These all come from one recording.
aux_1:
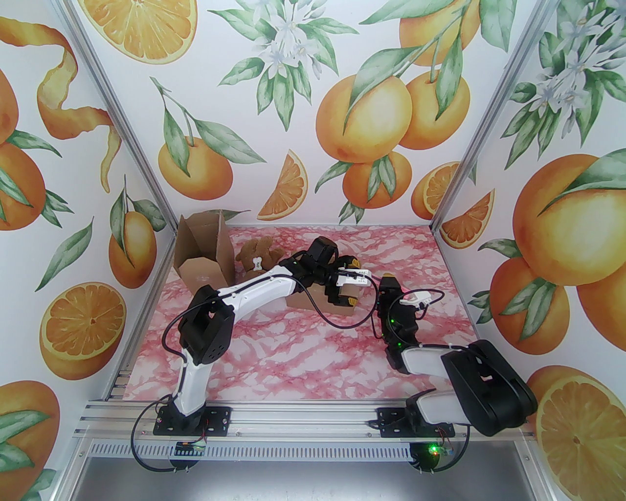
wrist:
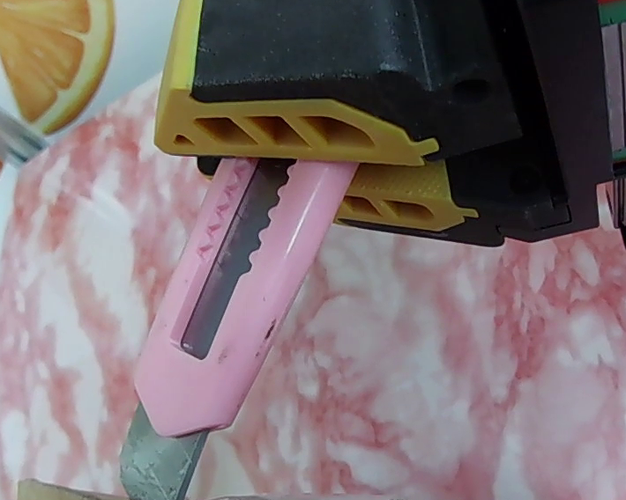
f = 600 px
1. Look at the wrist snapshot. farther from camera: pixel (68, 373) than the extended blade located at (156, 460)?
yes
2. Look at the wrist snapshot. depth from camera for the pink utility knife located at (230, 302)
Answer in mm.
roughly 109 mm
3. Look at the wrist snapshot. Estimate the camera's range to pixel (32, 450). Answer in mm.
roughly 384 mm
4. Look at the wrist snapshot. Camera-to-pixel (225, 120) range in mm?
roughly 107 mm
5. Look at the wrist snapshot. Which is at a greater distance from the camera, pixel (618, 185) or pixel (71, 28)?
pixel (71, 28)
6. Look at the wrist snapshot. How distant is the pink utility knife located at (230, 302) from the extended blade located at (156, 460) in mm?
roughly 35 mm
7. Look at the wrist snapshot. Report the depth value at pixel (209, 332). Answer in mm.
roughly 109 mm
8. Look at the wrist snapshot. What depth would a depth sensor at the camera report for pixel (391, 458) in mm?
roughly 257 mm
